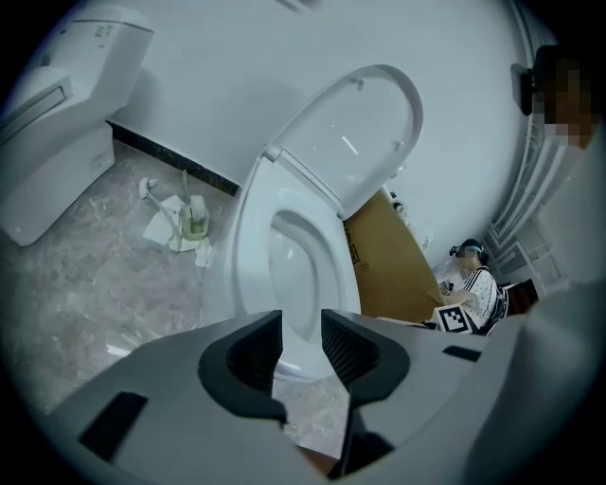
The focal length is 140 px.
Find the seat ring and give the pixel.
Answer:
(255,224)

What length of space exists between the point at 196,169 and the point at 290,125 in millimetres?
638

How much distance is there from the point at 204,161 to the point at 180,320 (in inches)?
30.20

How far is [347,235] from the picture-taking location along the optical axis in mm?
570

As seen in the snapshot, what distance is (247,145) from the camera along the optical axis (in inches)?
24.16

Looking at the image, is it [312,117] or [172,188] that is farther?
[172,188]

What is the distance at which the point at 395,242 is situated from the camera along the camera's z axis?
426 mm

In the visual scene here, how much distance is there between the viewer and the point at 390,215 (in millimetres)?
467

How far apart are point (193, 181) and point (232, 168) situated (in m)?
0.24

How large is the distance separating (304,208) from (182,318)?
58.4 cm

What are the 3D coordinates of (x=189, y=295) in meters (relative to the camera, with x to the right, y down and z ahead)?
(-0.431, 0.201, 0.454)

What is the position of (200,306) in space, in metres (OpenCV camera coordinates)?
(-0.395, 0.248, 0.465)

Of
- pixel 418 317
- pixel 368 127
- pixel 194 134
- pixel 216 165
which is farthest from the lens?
pixel 216 165

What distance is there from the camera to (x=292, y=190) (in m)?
0.39

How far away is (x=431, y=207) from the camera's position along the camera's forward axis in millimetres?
1025

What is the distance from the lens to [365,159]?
1.487 ft

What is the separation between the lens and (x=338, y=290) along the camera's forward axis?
0.36 metres

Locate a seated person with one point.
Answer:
[477, 285]

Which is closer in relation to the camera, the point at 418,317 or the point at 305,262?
the point at 418,317
